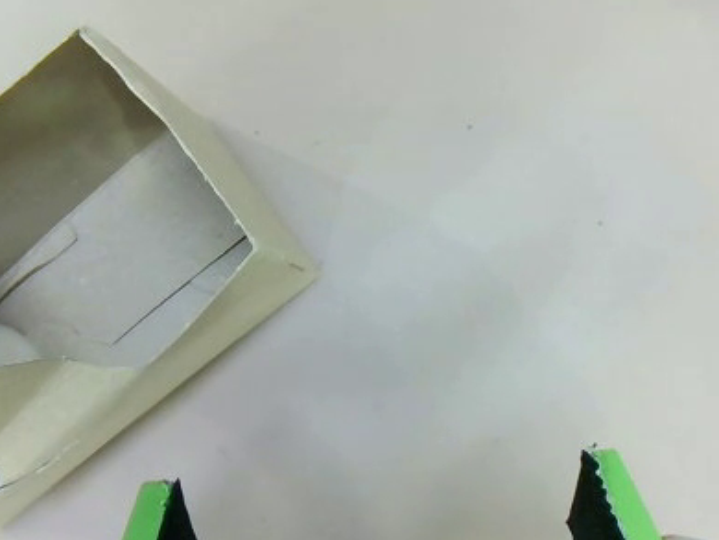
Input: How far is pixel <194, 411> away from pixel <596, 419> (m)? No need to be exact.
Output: 0.15 m
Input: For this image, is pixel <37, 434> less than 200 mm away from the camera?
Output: Yes
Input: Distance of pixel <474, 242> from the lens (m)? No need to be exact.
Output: 0.24 m
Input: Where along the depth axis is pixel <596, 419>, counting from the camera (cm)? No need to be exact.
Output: 23 cm
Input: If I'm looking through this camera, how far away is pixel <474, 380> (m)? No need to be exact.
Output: 0.23 m
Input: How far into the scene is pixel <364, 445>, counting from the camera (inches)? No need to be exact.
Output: 9 in
